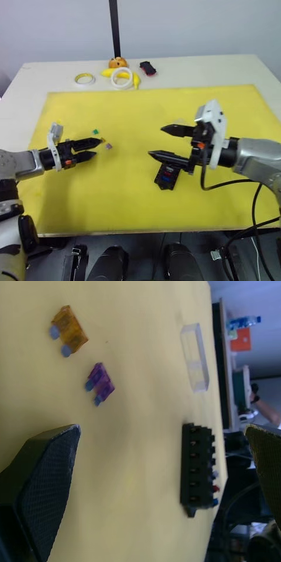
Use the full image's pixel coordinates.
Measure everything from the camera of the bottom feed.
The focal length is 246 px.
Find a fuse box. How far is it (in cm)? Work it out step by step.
Pixel: (198, 467)
Endpoints: (197, 425), (197, 509)
Apparent size = 509 - 425 = 84 px
Real size ≈ 9.3 cm
Depth = focal length · real size / apparent size = 246 · 9.3 / 84 = 27.2 cm
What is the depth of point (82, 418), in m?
0.114
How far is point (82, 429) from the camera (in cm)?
11.4
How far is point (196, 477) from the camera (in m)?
0.266
